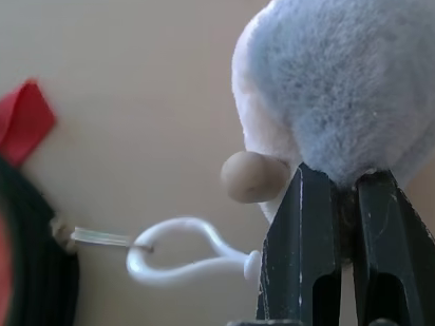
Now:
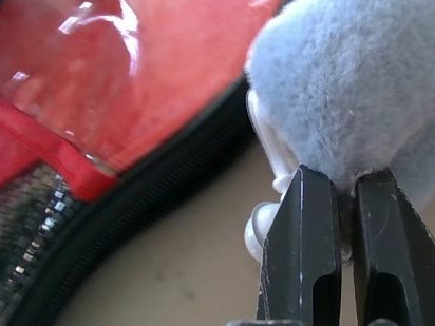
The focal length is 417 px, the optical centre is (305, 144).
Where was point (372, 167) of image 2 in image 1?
moved
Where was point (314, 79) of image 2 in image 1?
moved
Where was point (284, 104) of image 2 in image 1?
moved
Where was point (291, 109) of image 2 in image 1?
moved
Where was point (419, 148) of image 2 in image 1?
moved
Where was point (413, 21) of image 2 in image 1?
moved
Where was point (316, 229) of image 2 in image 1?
on the gripper
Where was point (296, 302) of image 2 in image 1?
on the gripper
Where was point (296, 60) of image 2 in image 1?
moved
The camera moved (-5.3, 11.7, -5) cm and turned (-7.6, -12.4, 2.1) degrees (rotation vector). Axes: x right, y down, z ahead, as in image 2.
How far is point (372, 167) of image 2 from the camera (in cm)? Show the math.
Match in image 1: it moved, so can't triangulate
Depth by eye ≈ 10.3 cm
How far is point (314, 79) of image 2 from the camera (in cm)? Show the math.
Match in image 1: it moved, so can't triangulate
Depth by eye ≈ 10.1 cm
